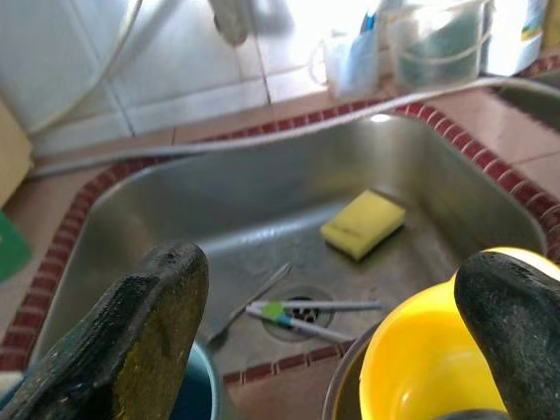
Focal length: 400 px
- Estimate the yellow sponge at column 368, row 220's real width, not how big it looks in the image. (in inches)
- roughly 4 in
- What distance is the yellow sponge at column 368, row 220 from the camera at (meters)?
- roughly 0.53 m
